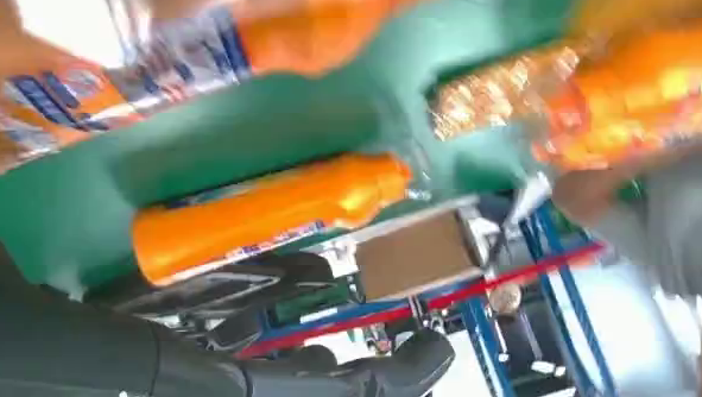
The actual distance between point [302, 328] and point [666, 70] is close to 264.3 centimetres.
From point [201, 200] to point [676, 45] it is 45.4 centimetres.
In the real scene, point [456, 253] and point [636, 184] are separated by 35.0 centimetres, point to point.
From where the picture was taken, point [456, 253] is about 107.1 centimetres away.
